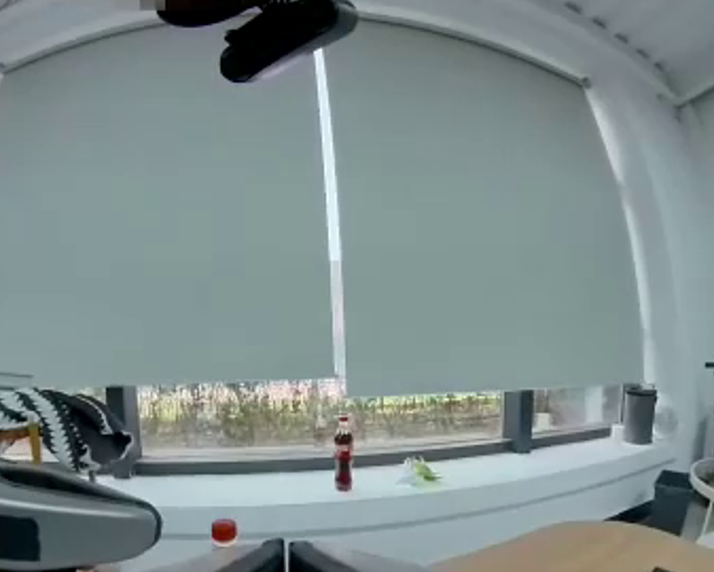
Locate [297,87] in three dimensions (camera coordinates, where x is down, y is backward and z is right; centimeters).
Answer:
(-89.2, -138.9, -22.5)

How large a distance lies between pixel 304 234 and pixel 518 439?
4.134ft

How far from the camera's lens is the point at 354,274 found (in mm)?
1219

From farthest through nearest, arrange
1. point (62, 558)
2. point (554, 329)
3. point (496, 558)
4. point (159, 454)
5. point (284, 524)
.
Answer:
point (554, 329), point (159, 454), point (284, 524), point (496, 558), point (62, 558)

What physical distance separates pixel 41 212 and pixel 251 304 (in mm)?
1022

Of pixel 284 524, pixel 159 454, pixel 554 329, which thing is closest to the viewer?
pixel 284 524

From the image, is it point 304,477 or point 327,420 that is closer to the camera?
point 304,477

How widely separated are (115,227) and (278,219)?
0.637 m

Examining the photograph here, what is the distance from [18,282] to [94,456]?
36.06 inches

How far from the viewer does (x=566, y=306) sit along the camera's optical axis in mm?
1460

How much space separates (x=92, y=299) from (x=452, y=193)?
1.505 m

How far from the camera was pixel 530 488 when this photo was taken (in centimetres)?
97.9

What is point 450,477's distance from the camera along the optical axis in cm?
100.6

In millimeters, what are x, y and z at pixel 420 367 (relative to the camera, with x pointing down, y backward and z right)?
(296, -1190, 245)

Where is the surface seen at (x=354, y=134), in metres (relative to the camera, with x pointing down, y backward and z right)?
(-0.642, -1.383, 0.006)

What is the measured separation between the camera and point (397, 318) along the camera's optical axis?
121.5 cm

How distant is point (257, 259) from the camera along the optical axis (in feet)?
3.759

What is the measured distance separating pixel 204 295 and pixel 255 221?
33.5 centimetres

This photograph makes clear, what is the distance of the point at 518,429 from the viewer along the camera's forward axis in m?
1.308

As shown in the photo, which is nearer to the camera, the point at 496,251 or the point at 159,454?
the point at 159,454

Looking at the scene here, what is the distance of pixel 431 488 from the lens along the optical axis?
3.008 ft

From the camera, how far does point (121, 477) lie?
0.822 meters

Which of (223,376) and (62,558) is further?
(223,376)
